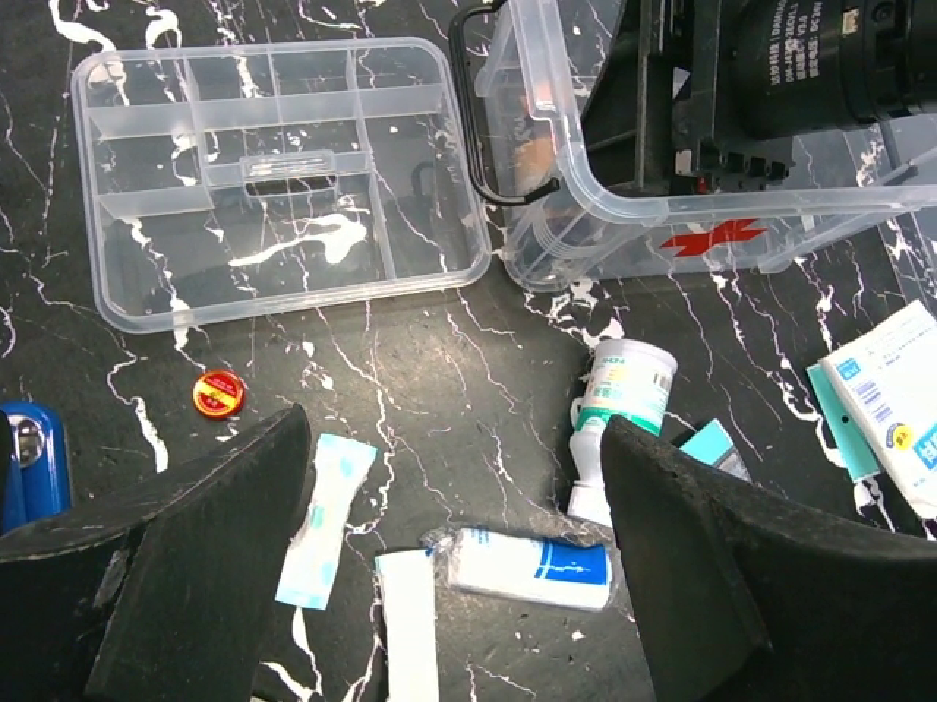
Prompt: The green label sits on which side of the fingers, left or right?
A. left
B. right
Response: B. right

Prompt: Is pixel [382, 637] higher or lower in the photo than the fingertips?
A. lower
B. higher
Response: A. lower

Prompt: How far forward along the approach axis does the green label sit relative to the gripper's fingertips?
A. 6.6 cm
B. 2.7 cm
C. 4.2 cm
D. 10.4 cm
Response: D. 10.4 cm

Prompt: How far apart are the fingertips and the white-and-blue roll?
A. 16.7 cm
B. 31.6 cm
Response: A. 16.7 cm

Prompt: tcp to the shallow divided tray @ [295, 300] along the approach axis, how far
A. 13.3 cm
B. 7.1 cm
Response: A. 13.3 cm

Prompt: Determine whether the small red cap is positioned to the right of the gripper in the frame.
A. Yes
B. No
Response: B. No

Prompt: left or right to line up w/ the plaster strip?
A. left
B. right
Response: A. left

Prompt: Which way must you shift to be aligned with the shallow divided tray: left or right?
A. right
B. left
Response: B. left

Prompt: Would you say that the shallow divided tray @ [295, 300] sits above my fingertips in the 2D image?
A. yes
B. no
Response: A. yes

